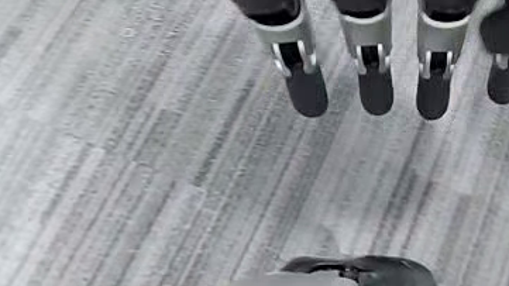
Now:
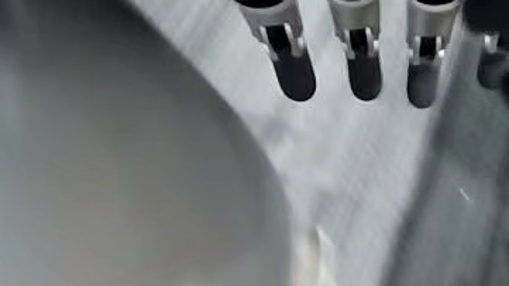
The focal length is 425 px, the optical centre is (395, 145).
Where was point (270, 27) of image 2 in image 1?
on the gripper
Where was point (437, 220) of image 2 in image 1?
out of view
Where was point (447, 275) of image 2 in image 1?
out of view
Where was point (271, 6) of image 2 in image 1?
on the gripper
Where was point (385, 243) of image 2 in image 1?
out of view
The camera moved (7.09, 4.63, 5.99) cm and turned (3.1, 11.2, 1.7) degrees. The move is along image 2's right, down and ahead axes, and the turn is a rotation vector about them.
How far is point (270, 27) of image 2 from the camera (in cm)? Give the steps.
Match in image 1: it moves with the camera, so can't triangulate
Estimated depth ≈ 12.8 cm
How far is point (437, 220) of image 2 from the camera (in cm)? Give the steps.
Match in image 1: out of view, so can't triangulate
Estimated depth ≈ 50.5 cm
